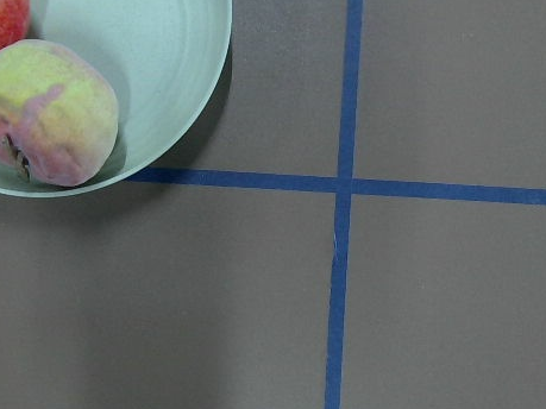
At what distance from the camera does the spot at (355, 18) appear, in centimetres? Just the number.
37.5
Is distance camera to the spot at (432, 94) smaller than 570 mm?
yes
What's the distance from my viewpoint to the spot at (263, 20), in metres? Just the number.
0.373
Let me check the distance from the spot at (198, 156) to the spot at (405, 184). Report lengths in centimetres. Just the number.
13.9
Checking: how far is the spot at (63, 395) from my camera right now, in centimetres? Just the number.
35.2
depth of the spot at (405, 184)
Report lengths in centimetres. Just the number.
36.8
